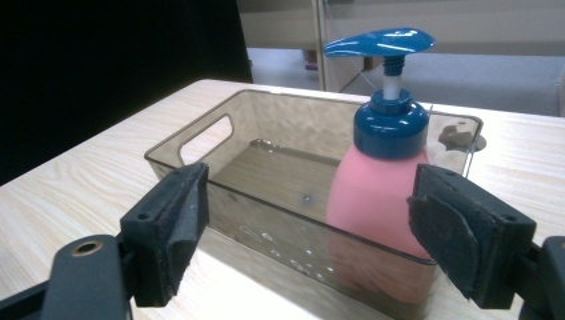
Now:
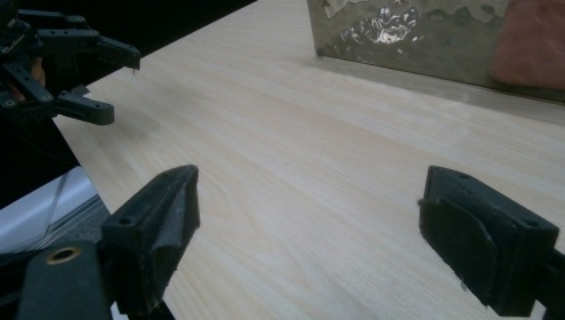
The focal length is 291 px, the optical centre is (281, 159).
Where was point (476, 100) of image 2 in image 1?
[320, 305]
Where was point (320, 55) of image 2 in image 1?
hidden
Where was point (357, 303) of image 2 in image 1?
out of view
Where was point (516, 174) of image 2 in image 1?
out of view
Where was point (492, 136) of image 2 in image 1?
out of view
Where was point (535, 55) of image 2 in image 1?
[360, 275]
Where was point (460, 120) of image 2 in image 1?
out of view
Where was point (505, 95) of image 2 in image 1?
[349, 296]
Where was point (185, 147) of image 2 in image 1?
out of view
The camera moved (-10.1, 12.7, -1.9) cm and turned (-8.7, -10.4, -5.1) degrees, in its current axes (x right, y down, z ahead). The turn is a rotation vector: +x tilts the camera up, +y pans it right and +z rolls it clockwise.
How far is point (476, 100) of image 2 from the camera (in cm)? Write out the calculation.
Same point in image 1: (320, 305)
Lens distortion: small
With the camera's turn undone = (320, 305) rotated by (8.7, 10.4, 5.1) degrees = (360, 262)
Shift in y = 262 - 100 = 162 px
Pixels from centre = 262 - 159 = 103 px
Depth = (focal length · move down - pixels from centre · move ahead) / shift = (291 · 12.7 - 103 · (-1.9)) / 162 = (3695.7 - (-195.7)) / 162 = 3891.4 / 162 = 24.0 cm
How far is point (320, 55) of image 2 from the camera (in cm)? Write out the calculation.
Same point in image 1: hidden, so can't triangulate
Estimated depth ≈ 35.6 cm
